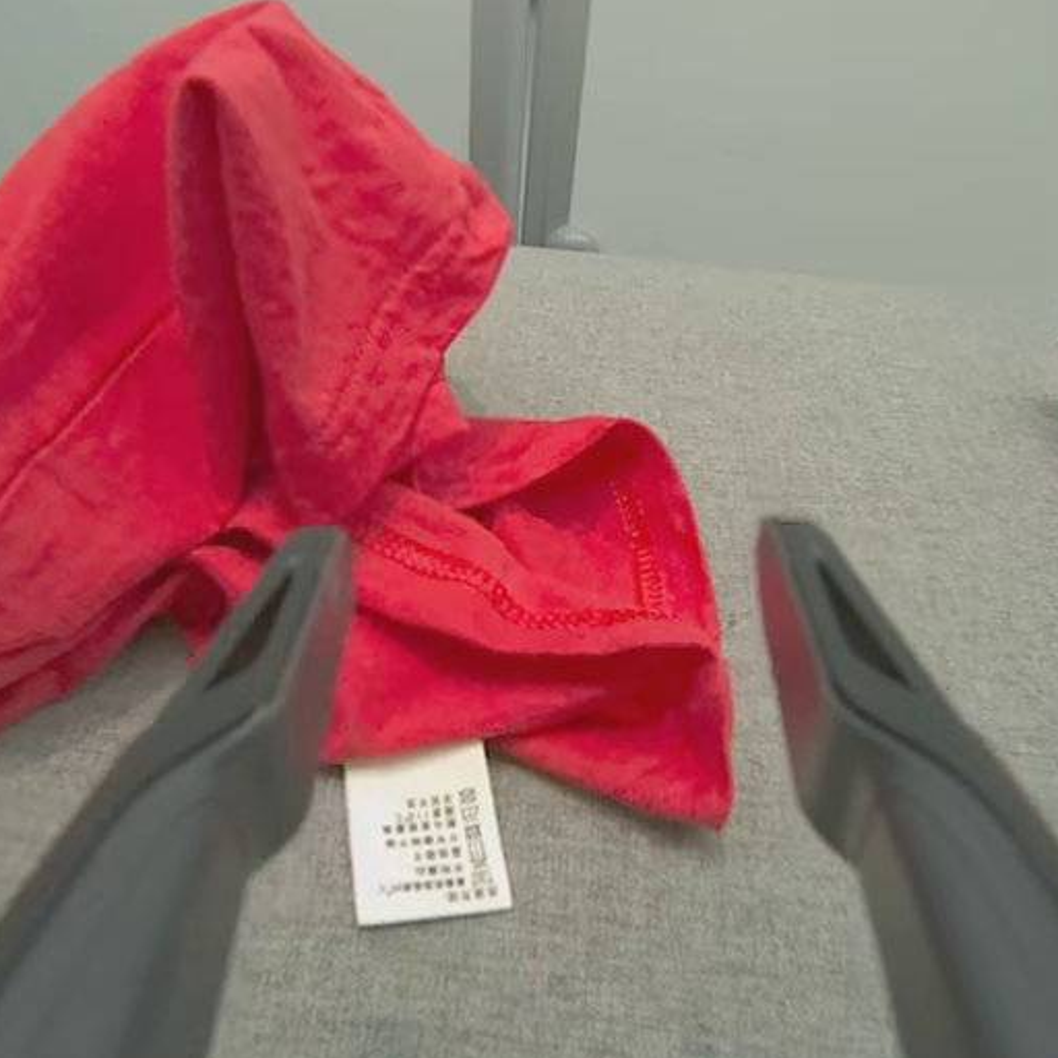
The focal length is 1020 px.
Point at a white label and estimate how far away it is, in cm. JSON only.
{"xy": [428, 870], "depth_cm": 17.2}
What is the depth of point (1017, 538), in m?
0.26
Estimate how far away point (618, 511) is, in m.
0.23
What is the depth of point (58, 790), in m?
0.18
